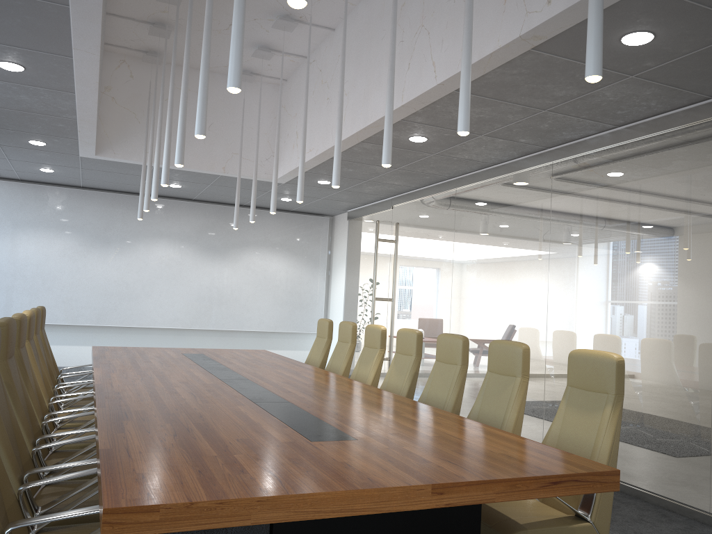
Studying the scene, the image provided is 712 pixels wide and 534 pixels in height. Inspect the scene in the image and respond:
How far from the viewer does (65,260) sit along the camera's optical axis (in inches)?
438

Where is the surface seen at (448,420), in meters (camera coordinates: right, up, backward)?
(0.60, -1.00, -4.03)

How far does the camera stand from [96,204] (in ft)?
37.3

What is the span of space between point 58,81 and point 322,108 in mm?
3186

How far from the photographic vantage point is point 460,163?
7957 mm

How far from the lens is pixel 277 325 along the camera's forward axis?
12.6 metres

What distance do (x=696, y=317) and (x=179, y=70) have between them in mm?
7502

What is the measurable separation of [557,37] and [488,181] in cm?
396

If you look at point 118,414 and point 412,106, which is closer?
point 118,414

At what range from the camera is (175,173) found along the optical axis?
9609 millimetres

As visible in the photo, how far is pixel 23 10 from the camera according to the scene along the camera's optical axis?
423 centimetres

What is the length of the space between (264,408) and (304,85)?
225 inches

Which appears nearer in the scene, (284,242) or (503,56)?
(503,56)

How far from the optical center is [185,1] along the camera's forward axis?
23.3 ft

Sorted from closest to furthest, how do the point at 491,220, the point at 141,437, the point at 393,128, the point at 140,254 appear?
the point at 141,437, the point at 393,128, the point at 491,220, the point at 140,254

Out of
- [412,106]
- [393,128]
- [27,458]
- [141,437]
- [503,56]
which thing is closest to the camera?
[141,437]

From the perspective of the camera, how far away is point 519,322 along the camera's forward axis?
7.32 m

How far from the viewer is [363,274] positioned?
1158 cm

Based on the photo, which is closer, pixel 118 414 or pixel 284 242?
pixel 118 414

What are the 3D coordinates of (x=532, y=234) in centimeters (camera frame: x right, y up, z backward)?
(207, 38, -723)

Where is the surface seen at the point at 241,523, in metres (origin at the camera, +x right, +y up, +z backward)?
(-0.41, -0.93, -2.23)

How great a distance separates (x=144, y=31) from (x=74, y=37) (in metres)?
3.67

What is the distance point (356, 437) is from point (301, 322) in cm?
956
